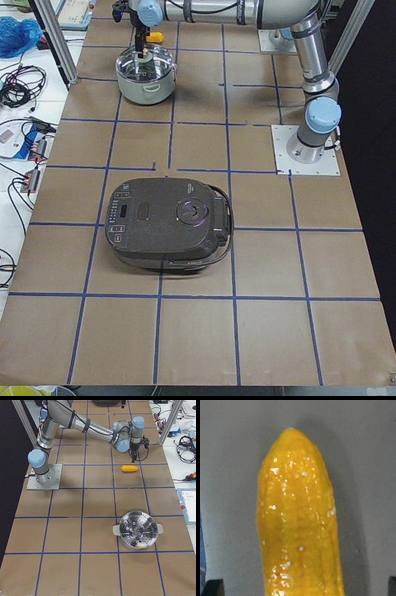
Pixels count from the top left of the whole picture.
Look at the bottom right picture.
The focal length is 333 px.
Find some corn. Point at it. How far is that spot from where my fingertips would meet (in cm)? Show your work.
Where the fingertips would meet: pixel (305, 593), depth ≈ 16.0 cm
Corn: pixel (300, 535), depth ≈ 15.5 cm
Forward = object depth − fingertip depth = 15.5 − 16.0 = -0.5 cm
Right of the fingertips ≈ -0.3 cm
Down from the fingertips ≈ -2.9 cm
Distance = √(forward² + right² + down²) = √((-0.5)² + (-0.3)² + (-2.9)²) = 3.0 cm
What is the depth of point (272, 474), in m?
0.157
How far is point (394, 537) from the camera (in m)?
0.188
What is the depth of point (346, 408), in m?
0.183
